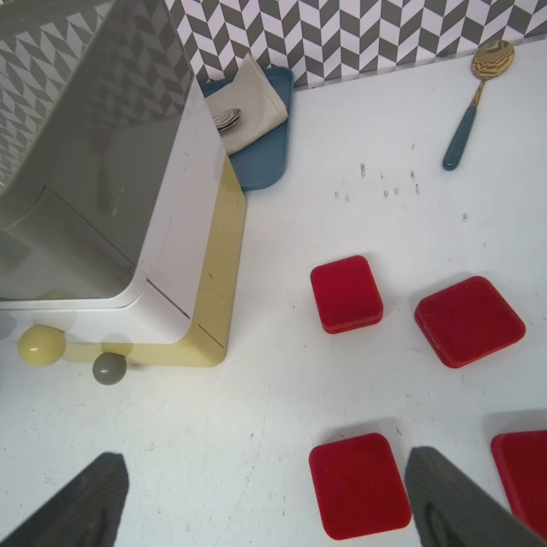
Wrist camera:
1. Gripper should avoid the dark blue tray at column 258, row 162. Up or down in the image? Return JSON.
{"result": "down"}
2. Left or right in the image: which way should the red box at column 343, row 283 be moved to line up with the gripper? Return JSON.
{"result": "left"}
3. Which side should the gripper move toward to increase its distance from the dark blue tray at column 258, row 162? Return JSON.
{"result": "left"}
